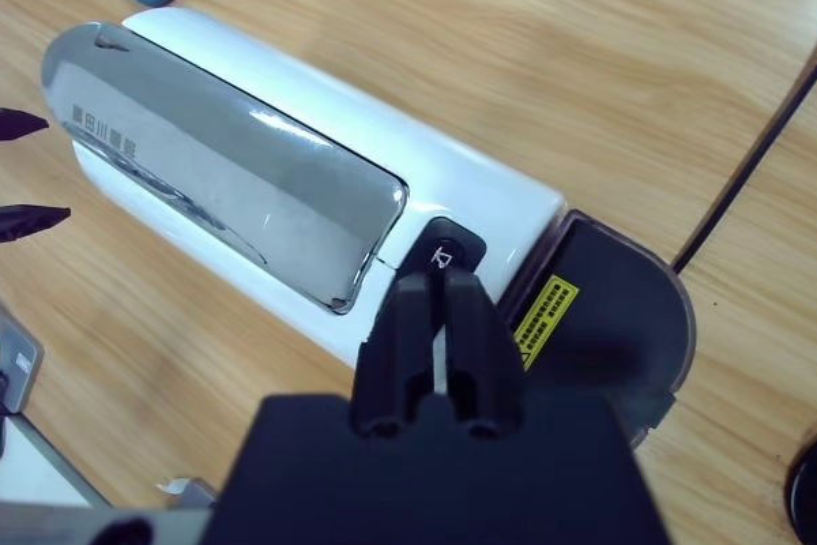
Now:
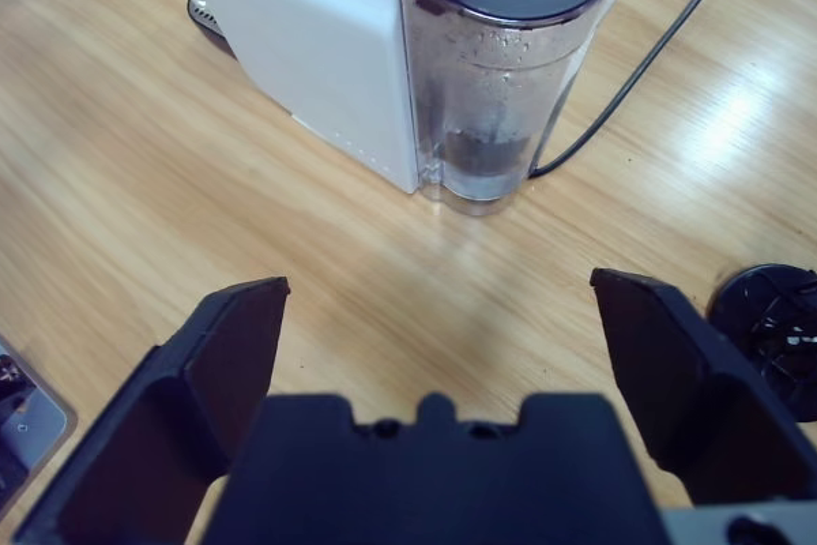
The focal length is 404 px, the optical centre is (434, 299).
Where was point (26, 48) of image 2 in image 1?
[132, 226]
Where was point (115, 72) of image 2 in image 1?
hidden
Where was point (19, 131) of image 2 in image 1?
[159, 311]
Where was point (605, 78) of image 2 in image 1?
[689, 199]
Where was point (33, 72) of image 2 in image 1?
[148, 252]
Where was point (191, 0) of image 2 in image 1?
hidden
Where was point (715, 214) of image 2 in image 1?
[813, 362]
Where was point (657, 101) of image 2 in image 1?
[753, 223]
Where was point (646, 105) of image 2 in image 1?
[739, 230]
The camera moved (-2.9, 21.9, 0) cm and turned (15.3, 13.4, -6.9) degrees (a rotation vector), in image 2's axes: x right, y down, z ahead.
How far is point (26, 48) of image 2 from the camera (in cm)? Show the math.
Same point in image 1: (132, 226)
Lens distortion: too large to triangulate
Estimated depth ≈ 35.8 cm
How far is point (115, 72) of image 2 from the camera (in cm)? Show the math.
Same point in image 1: hidden, so can't triangulate
Estimated depth ≈ 34.9 cm
